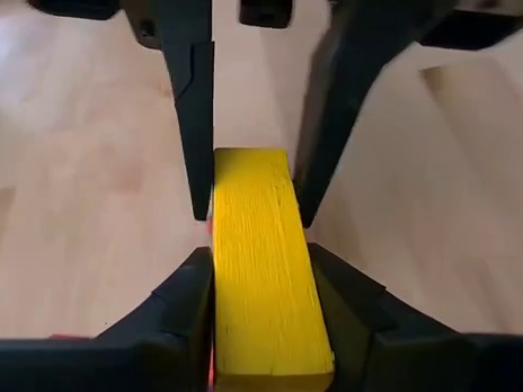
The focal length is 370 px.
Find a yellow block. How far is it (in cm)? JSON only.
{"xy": [274, 356], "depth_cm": 7.6}
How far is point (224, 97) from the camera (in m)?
0.254
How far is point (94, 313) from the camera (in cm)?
19.1
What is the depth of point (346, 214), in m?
0.193
